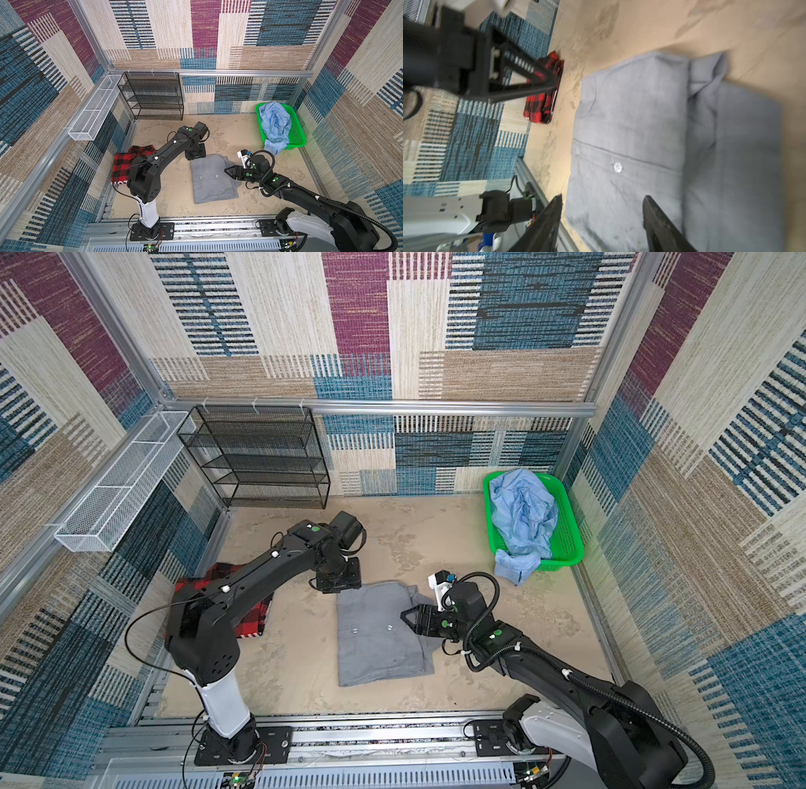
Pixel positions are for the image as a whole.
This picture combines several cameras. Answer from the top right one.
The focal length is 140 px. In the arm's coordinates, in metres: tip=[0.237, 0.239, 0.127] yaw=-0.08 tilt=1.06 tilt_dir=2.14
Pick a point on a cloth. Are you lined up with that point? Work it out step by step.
Cloth: at (631, 130)
Where the gripper would land if it went straight down: (655, 193)
Error right in the image ≈ -0.018 m
Error up in the image ≈ 0.064 m
Image right, in the arm's axes = (cos(yaw), sin(yaw)) = (cos(-0.08), sin(-0.08)) = (0.997, -0.080)
Image up, in the arm's axes = (-sin(yaw), cos(yaw)) = (0.080, 0.997)
Move = error right × image right + error up × image up = -0.018 × (0.997, -0.080) + 0.064 × (0.080, 0.997) = (-0.013, 0.065) m
Goal = tip + move = (0.237, 0.239) + (-0.013, 0.065) = (0.224, 0.304) m
Length of the move = √((-0.013)² + 0.065²) = 0.066 m
Lined up (within 0.02 m)? 0.066 ≥ 0.02, so no
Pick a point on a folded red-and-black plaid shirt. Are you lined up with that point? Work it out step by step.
Folded red-and-black plaid shirt: at (542, 102)
Where the gripper would land if it went straight down: (655, 193)
Error right in the image ≈ -0.346 m
Error up in the image ≈ 0.217 m
Image right, in the arm's axes = (cos(yaw), sin(yaw)) = (cos(-0.08), sin(-0.08)) = (0.997, -0.080)
Image up, in the arm's axes = (-sin(yaw), cos(yaw)) = (0.080, 0.997)
Move = error right × image right + error up × image up = -0.346 × (0.997, -0.080) + 0.217 × (0.080, 0.997) = (-0.328, 0.244) m
Goal = tip + move = (0.237, 0.239) + (-0.328, 0.244) = (-0.091, 0.483) m
Length of the move = √((-0.328)² + 0.244²) = 0.409 m
Lined up (within 0.02 m)? 0.409 ≥ 0.02, so no
